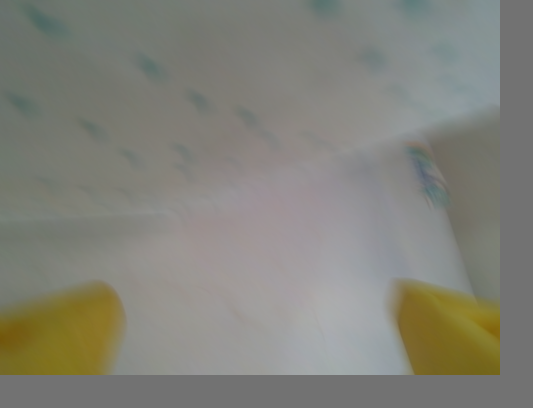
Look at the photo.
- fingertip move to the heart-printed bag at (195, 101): left by 1.0 centimeters, up by 6.4 centimeters, back by 2.3 centimeters
